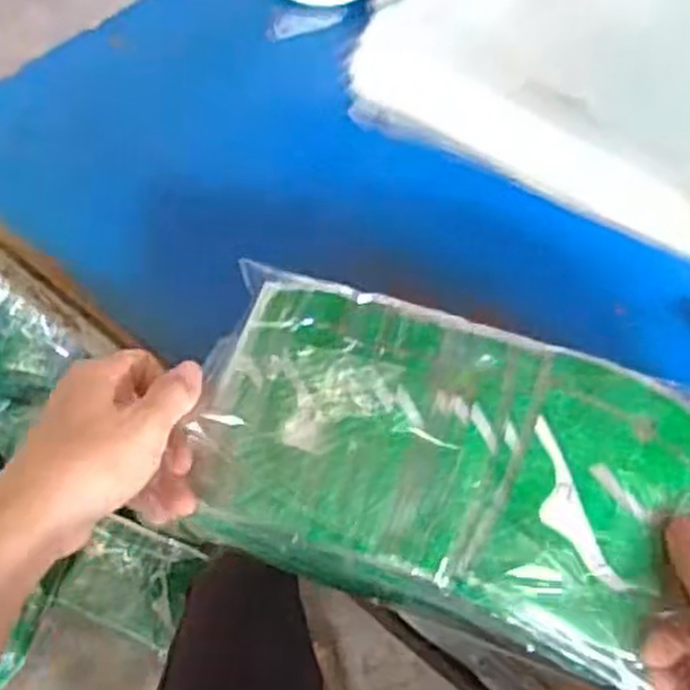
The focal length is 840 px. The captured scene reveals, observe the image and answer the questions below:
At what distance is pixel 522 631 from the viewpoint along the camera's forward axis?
0.38 m

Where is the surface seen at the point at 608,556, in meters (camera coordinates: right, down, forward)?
(0.123, 0.100, 0.394)

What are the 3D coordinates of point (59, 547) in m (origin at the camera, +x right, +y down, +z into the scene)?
(-0.131, 0.093, 0.370)

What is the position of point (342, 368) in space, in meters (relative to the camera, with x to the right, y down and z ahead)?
(-0.002, 0.013, 0.423)

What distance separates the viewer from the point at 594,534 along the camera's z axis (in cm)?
39.3

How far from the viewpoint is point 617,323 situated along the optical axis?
54.9cm

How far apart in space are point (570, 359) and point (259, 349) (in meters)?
0.16

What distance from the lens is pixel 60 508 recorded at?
14.08 inches

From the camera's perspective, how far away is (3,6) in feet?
6.54

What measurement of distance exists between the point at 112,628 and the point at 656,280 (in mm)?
854

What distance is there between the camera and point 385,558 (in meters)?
0.38

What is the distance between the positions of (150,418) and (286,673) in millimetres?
346

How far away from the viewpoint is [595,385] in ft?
1.40

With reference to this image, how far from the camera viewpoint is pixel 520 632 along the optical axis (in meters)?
0.38

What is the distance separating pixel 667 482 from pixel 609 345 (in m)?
0.14

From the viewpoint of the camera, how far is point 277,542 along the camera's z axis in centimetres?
39.4

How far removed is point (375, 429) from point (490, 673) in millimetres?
158
